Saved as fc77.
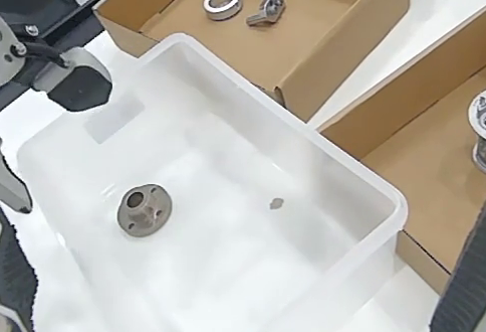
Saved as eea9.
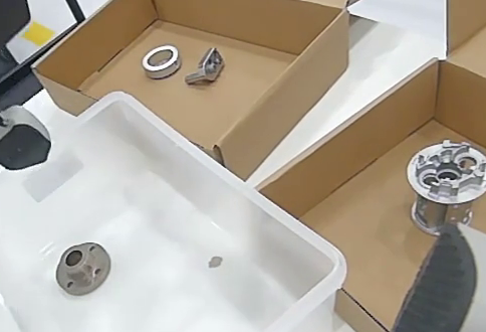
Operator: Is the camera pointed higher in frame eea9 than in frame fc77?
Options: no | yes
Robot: yes
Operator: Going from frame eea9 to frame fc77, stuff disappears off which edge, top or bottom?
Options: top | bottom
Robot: top
